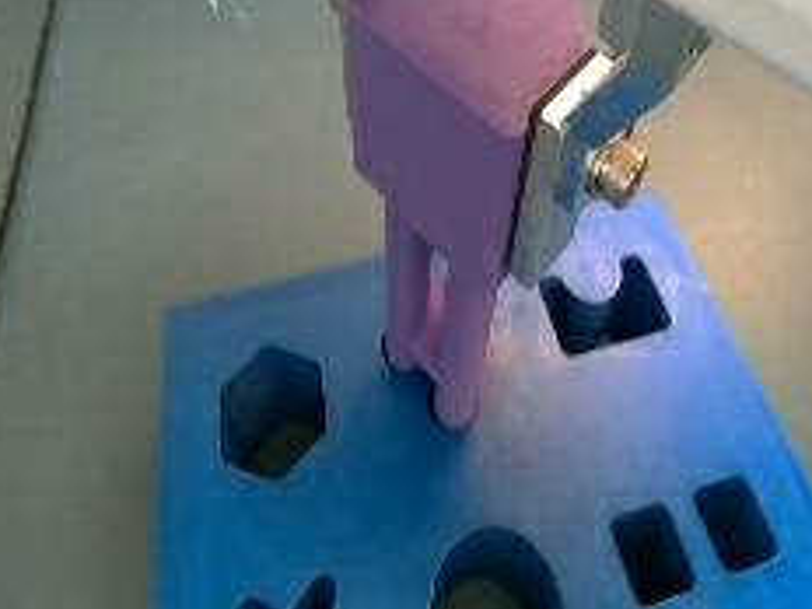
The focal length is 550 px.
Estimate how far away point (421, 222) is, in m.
0.161
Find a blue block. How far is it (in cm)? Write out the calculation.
Position in the image: (624, 470)
Endpoints: (162, 458), (792, 458)
Apparent span = 792 - 162 = 630 px
Actual span ≈ 23.0 cm
Depth = focal length * actual span / apparent span = 550 * 23.0 / 630 = 20.1 cm
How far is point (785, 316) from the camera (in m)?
0.292
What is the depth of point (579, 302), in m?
0.234
